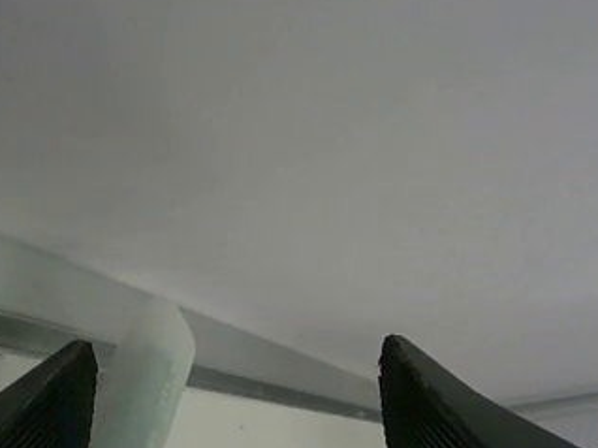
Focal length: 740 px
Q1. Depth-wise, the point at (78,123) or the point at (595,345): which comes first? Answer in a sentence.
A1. Between the point at (78,123) and the point at (595,345), the one that comes first in depth is the point at (78,123).

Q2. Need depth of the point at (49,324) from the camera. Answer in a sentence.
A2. The estimated depth of the point at (49,324) from the camera is 18.0 centimetres.

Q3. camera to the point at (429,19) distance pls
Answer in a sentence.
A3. The scene depth at the point at (429,19) is 12.4 centimetres.

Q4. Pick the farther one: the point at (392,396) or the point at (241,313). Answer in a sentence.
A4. Out of the point at (392,396) and the point at (241,313), the one further from the camera is the point at (241,313).

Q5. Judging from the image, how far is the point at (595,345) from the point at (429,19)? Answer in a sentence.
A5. The distance separating the point at (595,345) and the point at (429,19) is roughly 47.7 centimetres.

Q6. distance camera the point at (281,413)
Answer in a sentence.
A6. The point at (281,413) sits 30.2 centimetres from the camera.

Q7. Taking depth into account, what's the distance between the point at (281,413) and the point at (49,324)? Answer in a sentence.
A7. In the real scene, the point at (281,413) and the point at (49,324) are separated by 14.4 centimetres, point to point.

